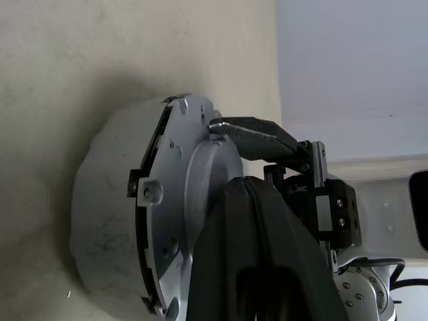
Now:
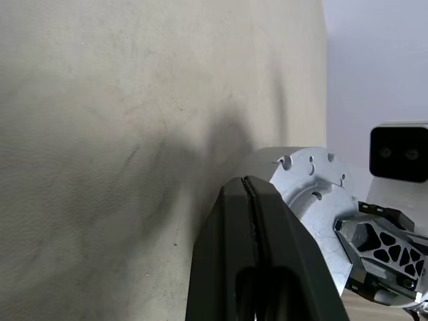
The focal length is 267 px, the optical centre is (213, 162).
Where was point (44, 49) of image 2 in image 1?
out of view
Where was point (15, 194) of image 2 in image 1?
out of view
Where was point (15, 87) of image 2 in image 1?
out of view
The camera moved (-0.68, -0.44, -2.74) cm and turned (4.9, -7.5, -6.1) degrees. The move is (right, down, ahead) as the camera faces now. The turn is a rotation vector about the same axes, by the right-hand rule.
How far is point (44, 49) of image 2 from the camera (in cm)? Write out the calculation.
Match in image 1: out of view, so can't triangulate
Estimated depth ~ 6.7 cm
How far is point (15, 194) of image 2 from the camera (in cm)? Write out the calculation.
Match in image 1: out of view, so can't triangulate
Estimated depth ~ 6.1 cm
